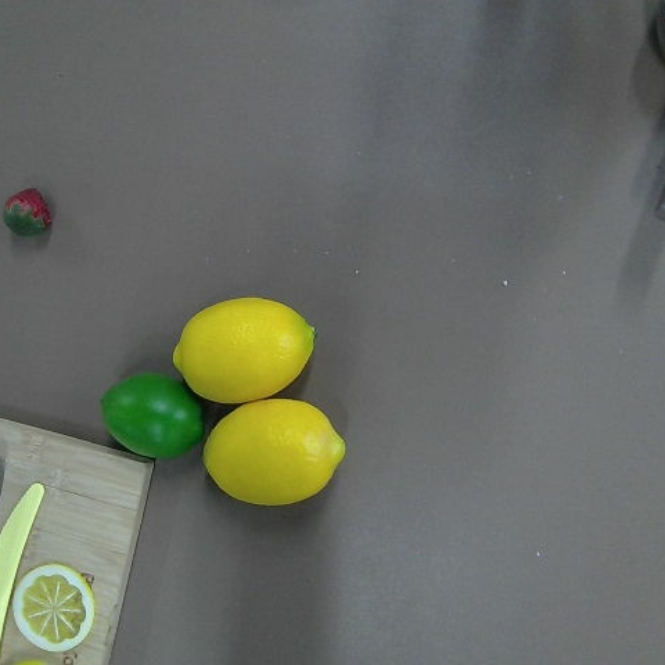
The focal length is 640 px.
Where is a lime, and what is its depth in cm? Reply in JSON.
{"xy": [150, 414], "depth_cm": 40.7}
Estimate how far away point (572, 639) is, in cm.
40.3
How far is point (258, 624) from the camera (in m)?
0.436
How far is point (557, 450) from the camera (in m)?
0.411
